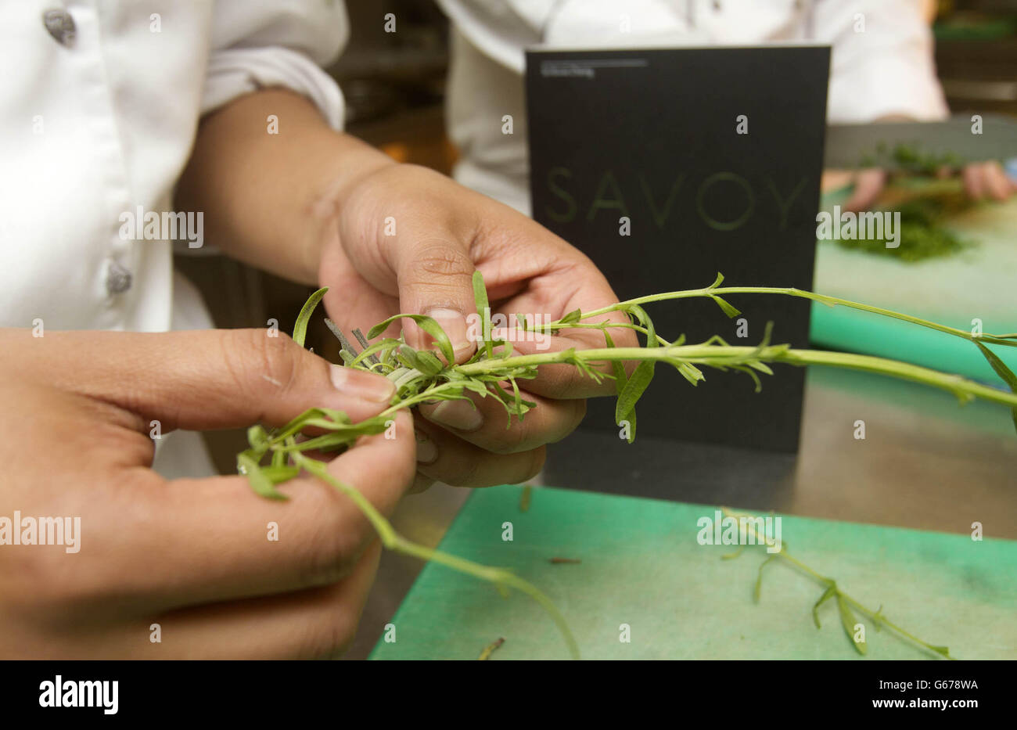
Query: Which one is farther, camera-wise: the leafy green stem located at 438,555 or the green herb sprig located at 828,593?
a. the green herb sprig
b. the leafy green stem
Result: a
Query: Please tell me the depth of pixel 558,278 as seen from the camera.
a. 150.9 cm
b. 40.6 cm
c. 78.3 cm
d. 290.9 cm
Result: b
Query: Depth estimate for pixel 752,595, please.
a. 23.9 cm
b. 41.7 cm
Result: b
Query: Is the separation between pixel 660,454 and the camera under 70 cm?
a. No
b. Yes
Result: b
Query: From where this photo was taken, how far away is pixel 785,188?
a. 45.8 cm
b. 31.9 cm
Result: a
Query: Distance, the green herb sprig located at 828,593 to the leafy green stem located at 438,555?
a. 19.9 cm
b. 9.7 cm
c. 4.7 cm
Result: a
